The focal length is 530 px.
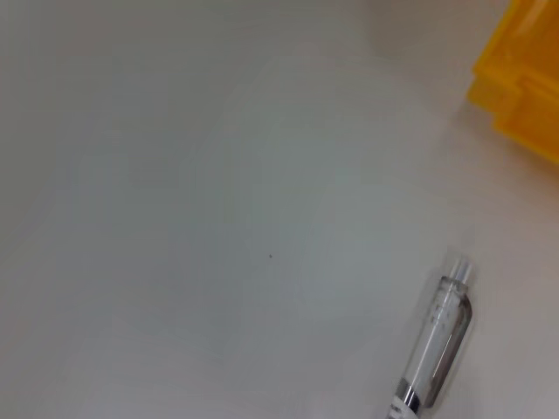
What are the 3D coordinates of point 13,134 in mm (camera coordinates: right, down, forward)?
(-124, -35, 243)

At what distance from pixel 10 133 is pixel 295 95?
0.13 m

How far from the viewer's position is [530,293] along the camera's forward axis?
8.28 inches

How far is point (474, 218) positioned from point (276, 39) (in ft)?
0.38

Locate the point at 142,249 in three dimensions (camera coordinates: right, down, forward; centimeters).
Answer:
(-6.1, 1.7, 22.8)

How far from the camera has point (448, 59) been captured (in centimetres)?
23.1

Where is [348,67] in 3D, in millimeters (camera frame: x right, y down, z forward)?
(28, -63, 235)

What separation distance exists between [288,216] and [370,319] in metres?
0.05

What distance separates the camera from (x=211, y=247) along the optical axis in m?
0.23

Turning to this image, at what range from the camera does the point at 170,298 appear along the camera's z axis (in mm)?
223

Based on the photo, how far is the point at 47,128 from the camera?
0.24m

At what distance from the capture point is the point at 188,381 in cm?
21.6

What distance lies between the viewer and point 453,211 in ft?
0.72

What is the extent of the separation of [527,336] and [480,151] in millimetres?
76

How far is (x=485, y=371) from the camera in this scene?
0.21m

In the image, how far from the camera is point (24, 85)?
24.8cm

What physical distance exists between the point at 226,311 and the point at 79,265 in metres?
0.07

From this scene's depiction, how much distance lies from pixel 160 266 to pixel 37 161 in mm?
76
